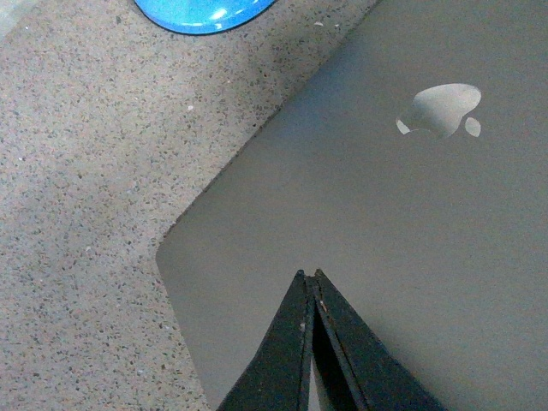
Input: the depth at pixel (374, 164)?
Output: 20.4 cm.
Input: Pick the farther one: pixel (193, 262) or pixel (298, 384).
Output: Pixel (193, 262).
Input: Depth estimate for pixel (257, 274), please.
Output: 20.6 cm.
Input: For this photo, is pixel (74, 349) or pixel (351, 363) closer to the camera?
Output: Pixel (351, 363).
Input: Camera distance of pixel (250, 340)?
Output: 20.1 cm.
